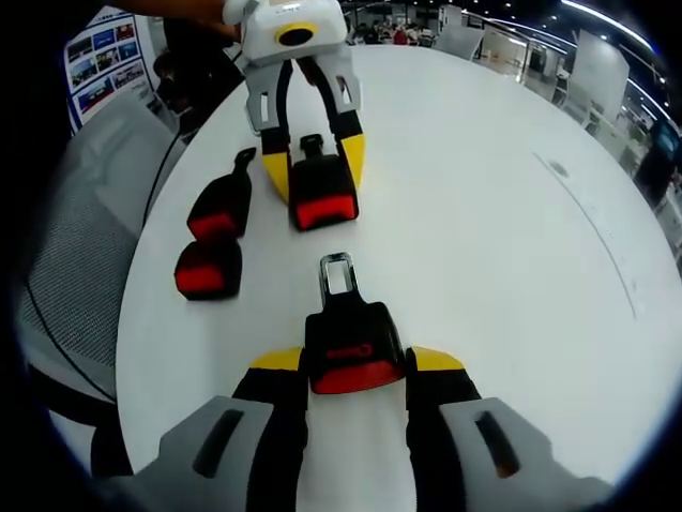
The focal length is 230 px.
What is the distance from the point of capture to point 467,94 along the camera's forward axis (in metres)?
0.38

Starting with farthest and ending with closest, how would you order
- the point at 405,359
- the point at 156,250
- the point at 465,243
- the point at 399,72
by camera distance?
the point at 399,72 → the point at 156,250 → the point at 465,243 → the point at 405,359

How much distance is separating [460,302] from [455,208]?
0.294 feet

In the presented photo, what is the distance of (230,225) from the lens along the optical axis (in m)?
0.17

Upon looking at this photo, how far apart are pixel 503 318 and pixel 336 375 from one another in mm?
119

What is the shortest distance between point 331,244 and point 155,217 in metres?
0.25

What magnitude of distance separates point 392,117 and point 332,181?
216 millimetres

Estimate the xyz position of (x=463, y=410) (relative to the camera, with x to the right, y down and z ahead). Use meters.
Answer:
(0.037, 0.048, 0.050)

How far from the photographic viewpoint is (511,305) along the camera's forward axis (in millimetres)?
128

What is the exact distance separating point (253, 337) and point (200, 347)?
1.84 inches

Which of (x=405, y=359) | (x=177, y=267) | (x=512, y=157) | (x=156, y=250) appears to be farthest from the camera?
(x=512, y=157)

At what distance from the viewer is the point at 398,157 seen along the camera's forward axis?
0.748 ft

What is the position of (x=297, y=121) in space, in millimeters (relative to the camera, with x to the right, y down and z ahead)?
(-71, -212, 309)

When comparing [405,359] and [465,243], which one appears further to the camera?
[465,243]

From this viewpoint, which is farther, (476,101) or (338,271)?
(476,101)

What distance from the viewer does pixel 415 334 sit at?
0.13 metres

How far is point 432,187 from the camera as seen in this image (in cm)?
19.8

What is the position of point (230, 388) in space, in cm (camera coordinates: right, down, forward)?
(-7.4, 8.8, 11.8)

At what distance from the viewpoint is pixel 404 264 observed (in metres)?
0.16

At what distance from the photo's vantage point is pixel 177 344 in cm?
13.5

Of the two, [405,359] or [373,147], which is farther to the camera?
[373,147]

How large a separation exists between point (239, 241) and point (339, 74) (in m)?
0.17

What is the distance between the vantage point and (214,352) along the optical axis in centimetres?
13.2
